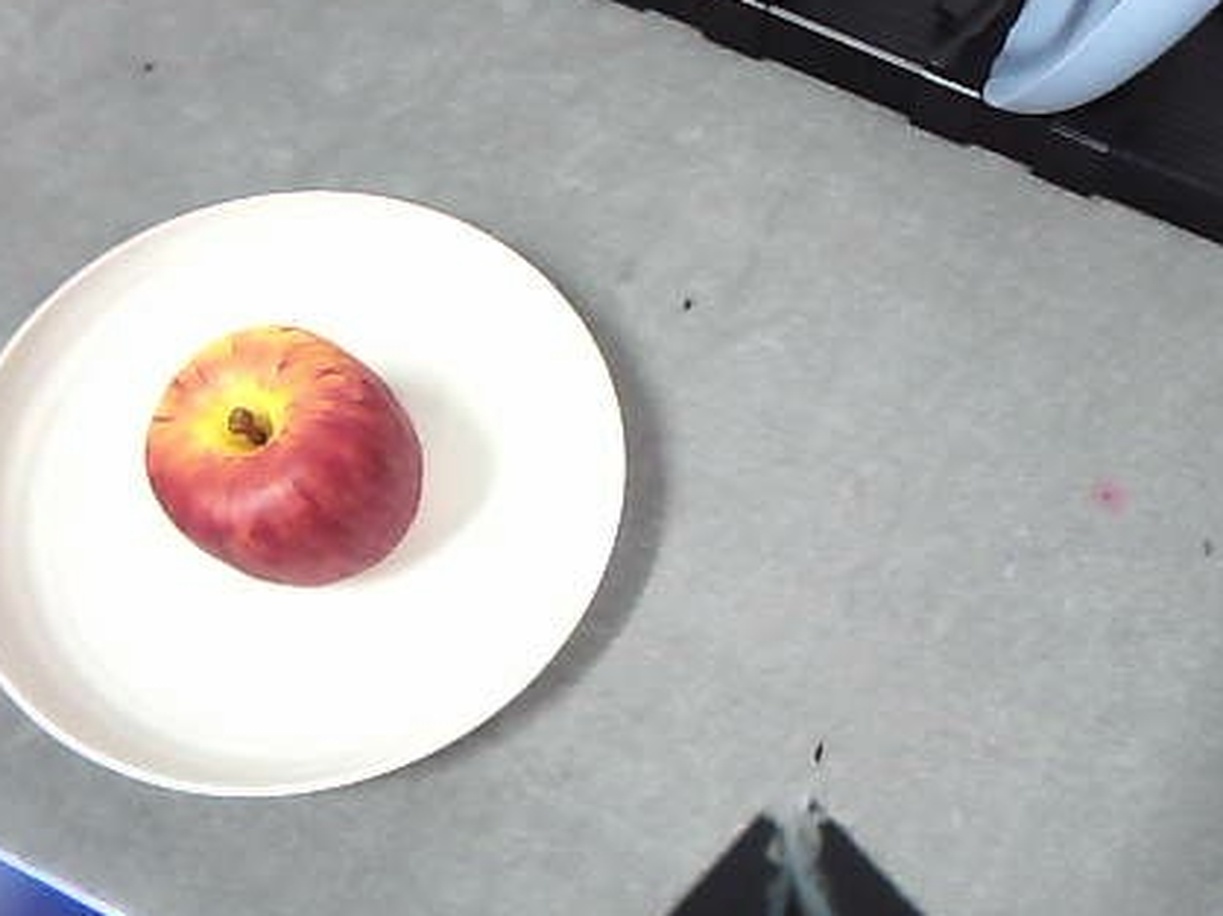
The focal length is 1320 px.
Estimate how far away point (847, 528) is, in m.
0.433
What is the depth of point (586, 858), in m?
0.393
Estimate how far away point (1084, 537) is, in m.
0.437
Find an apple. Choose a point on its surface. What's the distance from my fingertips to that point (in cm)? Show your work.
Where the fingertips would meet: at (806, 844), depth ≈ 13.4 cm
Apple: at (279, 440), depth ≈ 35.9 cm
Ahead = object depth − fingertip depth = 35.9 − 13.4 = 22.5 cm
Right of the fingertips ≈ -14.3 cm
Down from the fingertips ≈ -6.6 cm
Total distance = √(ahead² + right² + down²) = √(22.5² + (-14.3)² + (-6.6)²) = 27.5 cm
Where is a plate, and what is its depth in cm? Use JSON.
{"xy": [188, 674], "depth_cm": 39.3}
